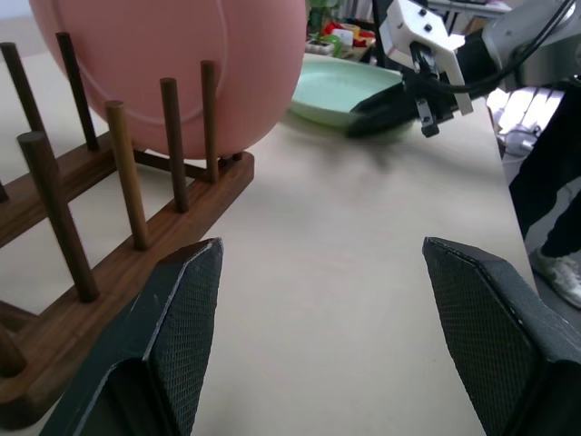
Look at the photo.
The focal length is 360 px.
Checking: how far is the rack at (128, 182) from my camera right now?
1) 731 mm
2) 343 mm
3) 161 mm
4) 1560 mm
3
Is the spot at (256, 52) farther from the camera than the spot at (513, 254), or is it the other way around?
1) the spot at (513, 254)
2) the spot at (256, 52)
1
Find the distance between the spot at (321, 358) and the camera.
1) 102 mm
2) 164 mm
2
